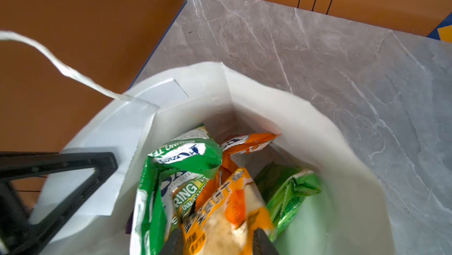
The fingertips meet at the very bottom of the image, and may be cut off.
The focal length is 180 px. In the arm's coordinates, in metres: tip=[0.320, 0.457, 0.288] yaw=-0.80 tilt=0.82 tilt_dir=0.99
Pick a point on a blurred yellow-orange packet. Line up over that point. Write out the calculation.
Blurred yellow-orange packet: at (224, 243)
Where the gripper would land: (230, 229)
Error right in the picture ≈ -0.004 m
Error up in the picture ≈ -0.009 m
Picture right, in the arm's axes = (cos(yaw), sin(yaw)) = (cos(-0.80), sin(-0.80)) = (0.697, -0.717)
Picture up, in the arm's axes = (-sin(yaw), cos(yaw)) = (0.717, 0.697)
Move = error right × picture right + error up × picture up = -0.004 × (0.697, -0.717) + (-0.009) × (0.717, 0.697) = (-0.009, -0.003) m
Goal = tip + move = (0.320, 0.457) + (-0.009, -0.003) = (0.311, 0.454) m
Length of the move = √((-0.009)² + (-0.003)²) = 0.009 m
Lined up already (within 0.02 m)? 0.009 < 0.02, so yes
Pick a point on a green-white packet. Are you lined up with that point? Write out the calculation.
Green-white packet: at (159, 202)
Where the gripper would land: (230, 229)
Error right in the picture ≈ -0.051 m
Error up in the picture ≈ 0.018 m
Picture right, in the arm's axes = (cos(yaw), sin(yaw)) = (cos(-0.80), sin(-0.80)) = (0.697, -0.717)
Picture up, in the arm's axes = (-sin(yaw), cos(yaw)) = (0.717, 0.697)
Move = error right × picture right + error up × picture up = -0.051 × (0.697, -0.717) + 0.018 × (0.717, 0.697) = (-0.023, 0.049) m
Goal = tip + move = (0.320, 0.457) + (-0.023, 0.049) = (0.297, 0.506) m
Length of the move = √((-0.023)² + 0.049²) = 0.054 m
Lined up (within 0.02 m)? 0.054 ≥ 0.02, so no
